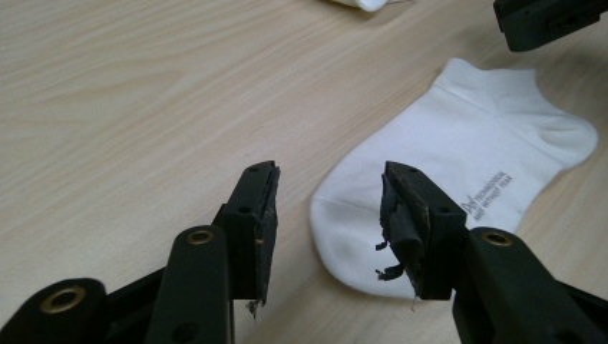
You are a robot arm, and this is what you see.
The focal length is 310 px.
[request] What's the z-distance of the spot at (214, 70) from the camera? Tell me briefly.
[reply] Roughly 18.2 cm from the viewpoint.
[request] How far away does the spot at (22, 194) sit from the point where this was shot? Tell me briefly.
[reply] Around 13.2 cm.
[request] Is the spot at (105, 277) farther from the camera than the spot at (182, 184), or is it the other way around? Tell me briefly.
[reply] The spot at (182, 184) is deeper.
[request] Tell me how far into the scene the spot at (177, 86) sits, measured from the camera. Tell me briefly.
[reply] Roughly 17.3 cm.
